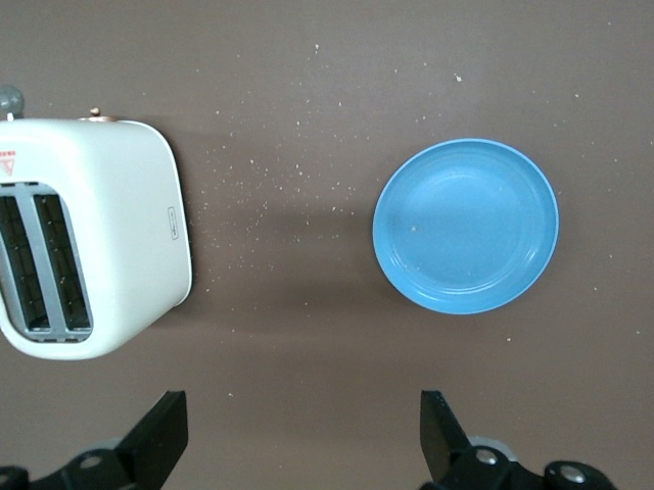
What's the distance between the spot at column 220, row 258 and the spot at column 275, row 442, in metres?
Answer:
0.283 metres
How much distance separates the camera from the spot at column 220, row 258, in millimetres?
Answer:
Roughly 504 millimetres from the viewpoint.
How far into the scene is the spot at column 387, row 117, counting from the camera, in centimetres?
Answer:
It's roughly 43.7 centimetres from the lens.
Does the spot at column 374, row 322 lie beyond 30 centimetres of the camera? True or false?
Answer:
true
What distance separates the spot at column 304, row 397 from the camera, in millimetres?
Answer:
Maybe 545 millimetres.
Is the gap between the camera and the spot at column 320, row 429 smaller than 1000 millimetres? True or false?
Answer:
true
